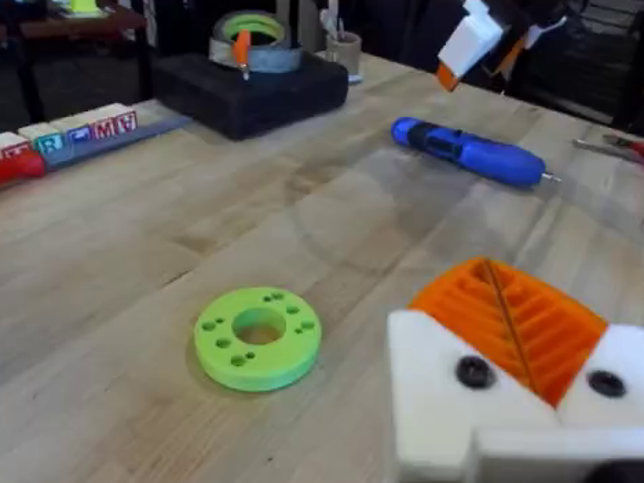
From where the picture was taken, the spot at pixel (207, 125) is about 67 cm away.
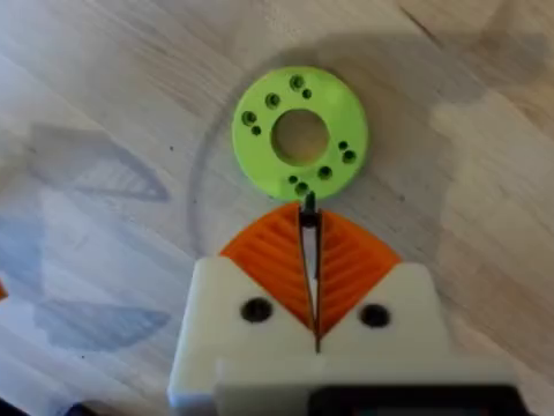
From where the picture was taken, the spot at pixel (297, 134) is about 28 cm away.
